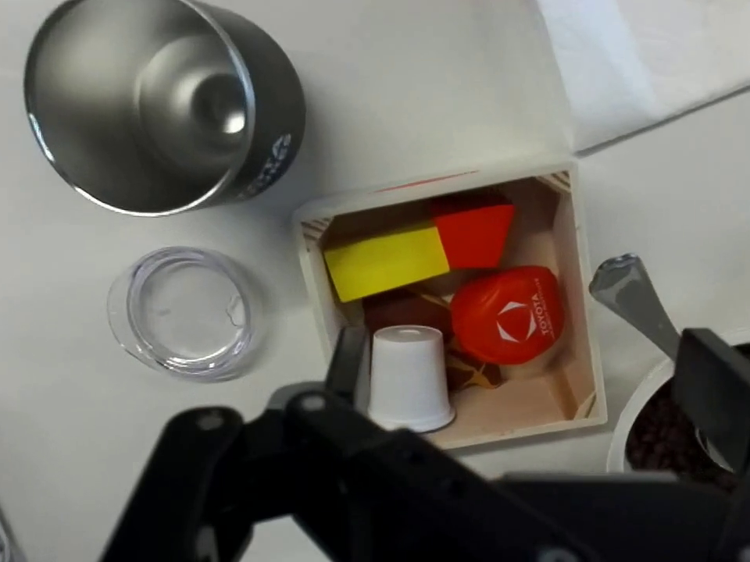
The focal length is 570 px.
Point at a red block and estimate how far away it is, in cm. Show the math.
Location: (472, 215)
Opposite edges: (471, 195), (473, 268)
Span in the image = sqrt((473 - 471)^2 + (268 - 195)^2) = 73 px
Actual span: about 3.7 cm
Distance = focal length * actual span / span in the image = 570 * 3.7 / 73 = 28.9 cm
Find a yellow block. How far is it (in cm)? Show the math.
Location: (385, 262)
Opposite edges: (331, 277), (442, 245)
Span in the image = sqrt((442 - 331)^2 + (277 - 245)^2) = 116 px
Actual span: about 5.9 cm
Distance = focal length * actual span / span in the image = 570 * 5.9 / 116 = 29.0 cm
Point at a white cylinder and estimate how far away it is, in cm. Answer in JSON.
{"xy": [409, 396], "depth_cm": 30.1}
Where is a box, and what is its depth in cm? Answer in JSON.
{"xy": [548, 400], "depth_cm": 32.2}
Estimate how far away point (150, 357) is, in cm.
34.1
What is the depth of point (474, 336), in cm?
29.2
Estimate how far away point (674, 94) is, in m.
0.29
